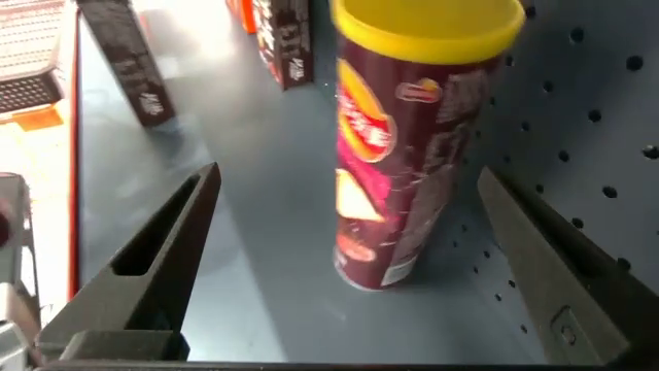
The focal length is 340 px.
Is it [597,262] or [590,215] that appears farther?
[590,215]

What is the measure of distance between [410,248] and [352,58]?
13.0 centimetres

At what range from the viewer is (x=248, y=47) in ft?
1.633

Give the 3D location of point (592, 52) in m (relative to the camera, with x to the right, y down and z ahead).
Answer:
(0.104, -0.051, 0.131)

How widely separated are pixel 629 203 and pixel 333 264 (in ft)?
0.679

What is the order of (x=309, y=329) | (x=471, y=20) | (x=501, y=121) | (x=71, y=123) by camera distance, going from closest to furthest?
1. (x=471, y=20)
2. (x=501, y=121)
3. (x=309, y=329)
4. (x=71, y=123)

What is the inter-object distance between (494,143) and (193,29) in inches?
20.02

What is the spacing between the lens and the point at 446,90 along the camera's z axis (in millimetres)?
118

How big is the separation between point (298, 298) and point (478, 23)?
0.763 feet

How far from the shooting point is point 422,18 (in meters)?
0.114

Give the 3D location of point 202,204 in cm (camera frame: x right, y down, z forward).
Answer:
(-3.8, 0.6, 10.3)

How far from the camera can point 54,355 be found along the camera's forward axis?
62mm

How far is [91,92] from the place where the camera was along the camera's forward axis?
1.409ft

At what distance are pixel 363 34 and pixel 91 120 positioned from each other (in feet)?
1.332

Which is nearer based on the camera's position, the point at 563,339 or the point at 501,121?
the point at 563,339

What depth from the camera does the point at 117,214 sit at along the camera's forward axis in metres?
0.319

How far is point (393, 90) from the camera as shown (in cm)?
12.3

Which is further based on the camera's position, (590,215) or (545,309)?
(590,215)

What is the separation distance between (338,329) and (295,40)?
309mm

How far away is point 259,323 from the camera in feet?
0.858

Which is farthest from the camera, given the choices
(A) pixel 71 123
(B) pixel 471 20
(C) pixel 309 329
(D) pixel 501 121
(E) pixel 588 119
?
(A) pixel 71 123

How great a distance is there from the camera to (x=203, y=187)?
0.342ft

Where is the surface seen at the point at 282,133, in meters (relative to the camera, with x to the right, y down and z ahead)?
(-0.052, -0.058, 0.391)
